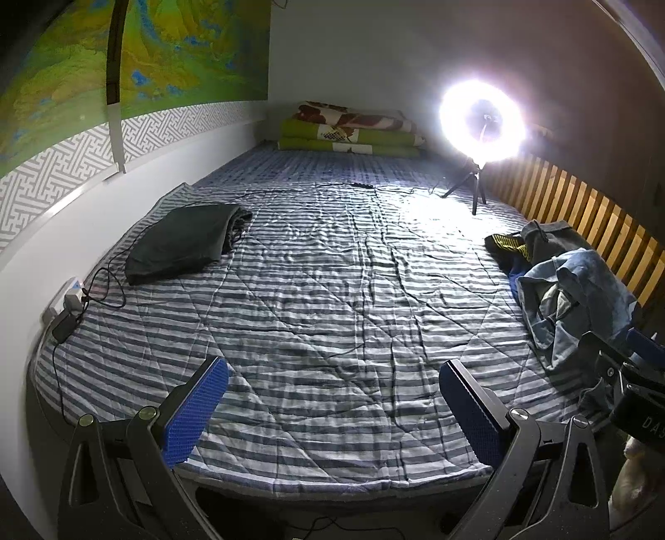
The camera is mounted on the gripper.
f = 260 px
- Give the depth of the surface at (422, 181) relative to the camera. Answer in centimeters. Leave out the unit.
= 97.3
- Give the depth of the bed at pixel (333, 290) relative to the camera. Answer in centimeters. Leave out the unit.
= 44.7
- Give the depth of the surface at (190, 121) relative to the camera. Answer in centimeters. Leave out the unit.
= 74.5
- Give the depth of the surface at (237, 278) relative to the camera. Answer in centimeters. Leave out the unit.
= 46.1
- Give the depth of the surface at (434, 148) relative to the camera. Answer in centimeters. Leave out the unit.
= 133.4
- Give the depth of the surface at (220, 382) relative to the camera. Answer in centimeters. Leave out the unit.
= 10.2
